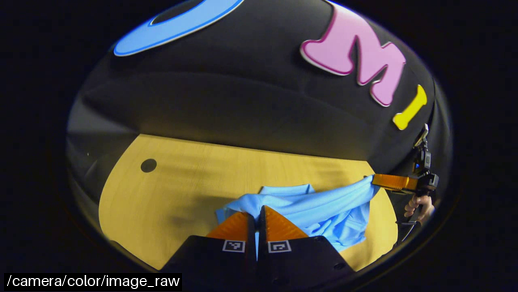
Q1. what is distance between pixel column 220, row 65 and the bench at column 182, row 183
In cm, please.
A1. Around 29.3 cm

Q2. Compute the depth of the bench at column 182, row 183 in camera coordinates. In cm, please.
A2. Around 26.6 cm

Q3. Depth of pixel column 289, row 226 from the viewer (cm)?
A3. Around 8.9 cm

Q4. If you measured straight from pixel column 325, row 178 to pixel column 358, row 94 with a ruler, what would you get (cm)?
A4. Around 32.4 cm

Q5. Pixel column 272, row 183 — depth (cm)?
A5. Around 34.2 cm

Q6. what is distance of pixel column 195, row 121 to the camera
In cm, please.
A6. Around 29.2 cm

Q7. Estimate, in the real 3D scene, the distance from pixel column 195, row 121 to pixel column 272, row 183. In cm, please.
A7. Around 27.1 cm

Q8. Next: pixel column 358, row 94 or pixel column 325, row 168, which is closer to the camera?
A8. Pixel column 358, row 94

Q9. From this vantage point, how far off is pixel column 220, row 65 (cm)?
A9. Around 16.5 cm

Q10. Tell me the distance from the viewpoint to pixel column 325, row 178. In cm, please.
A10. Around 40.7 cm

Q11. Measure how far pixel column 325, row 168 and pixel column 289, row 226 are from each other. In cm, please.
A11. Around 41.9 cm

